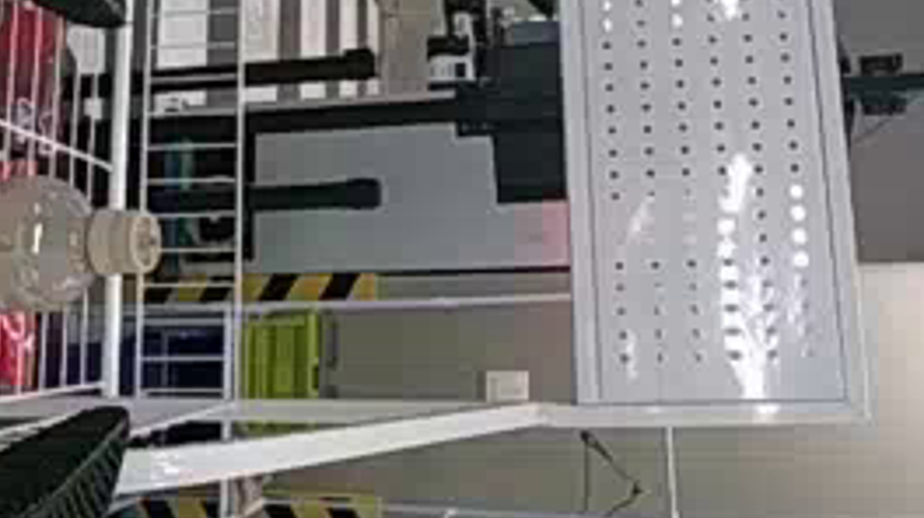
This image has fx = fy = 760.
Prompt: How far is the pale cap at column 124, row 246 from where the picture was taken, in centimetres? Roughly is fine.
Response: 34 centimetres

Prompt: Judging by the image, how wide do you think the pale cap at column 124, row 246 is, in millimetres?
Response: 31 millimetres

